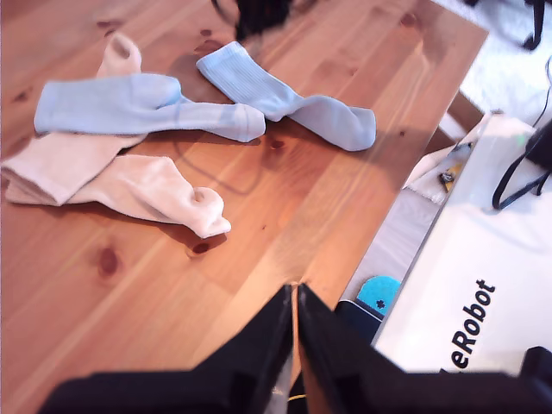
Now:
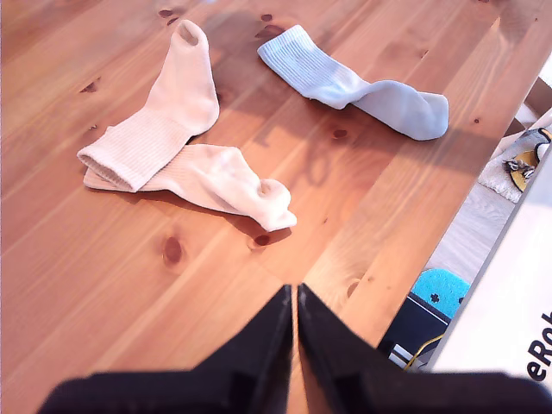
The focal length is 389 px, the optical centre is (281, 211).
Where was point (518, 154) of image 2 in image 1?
[451, 167]
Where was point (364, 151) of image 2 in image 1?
[300, 161]
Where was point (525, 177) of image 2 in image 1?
hidden
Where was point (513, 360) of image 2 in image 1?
[438, 352]
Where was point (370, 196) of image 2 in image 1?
[306, 203]
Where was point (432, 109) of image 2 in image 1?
[361, 123]
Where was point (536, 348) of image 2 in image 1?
[459, 338]
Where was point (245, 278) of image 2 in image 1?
[184, 285]
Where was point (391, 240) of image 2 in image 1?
[326, 244]
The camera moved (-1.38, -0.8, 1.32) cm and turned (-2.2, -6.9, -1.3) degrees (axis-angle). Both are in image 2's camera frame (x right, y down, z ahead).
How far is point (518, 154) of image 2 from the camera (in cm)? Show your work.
Same point in image 1: (451, 167)
Lens distortion: small
Corrected for the turn = (451, 167) rotated by (2.2, 6.9, 1.3) degrees = (512, 153)
Disparity in x = 512 - 518 = -6 px, too small to triangulate
Depth by eye: about 131.9 cm
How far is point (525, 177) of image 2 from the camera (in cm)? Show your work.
Same point in image 1: hidden, so can't triangulate
Depth by eye: about 125.6 cm
